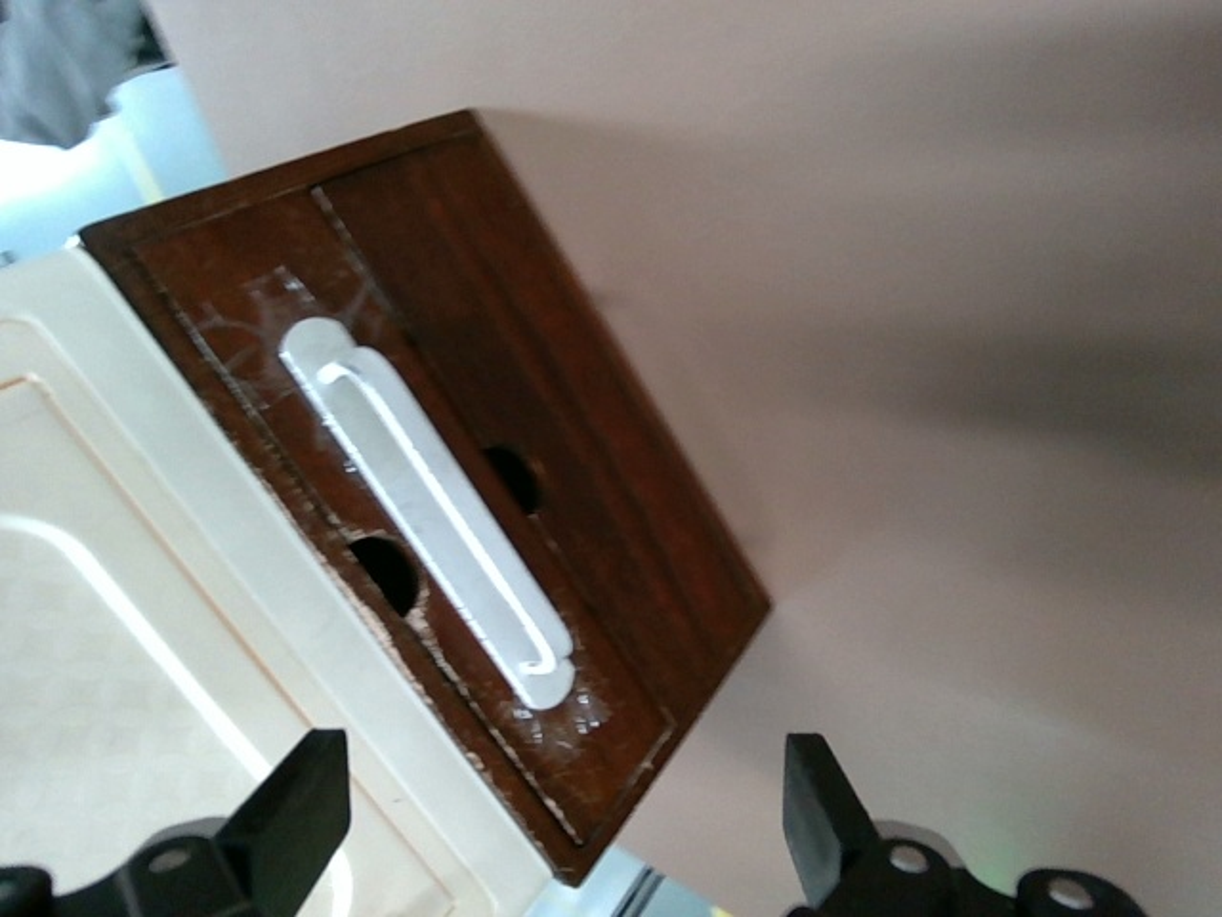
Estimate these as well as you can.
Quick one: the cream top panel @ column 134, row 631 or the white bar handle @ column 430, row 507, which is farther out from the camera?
white bar handle

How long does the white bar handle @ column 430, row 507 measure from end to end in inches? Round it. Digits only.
8

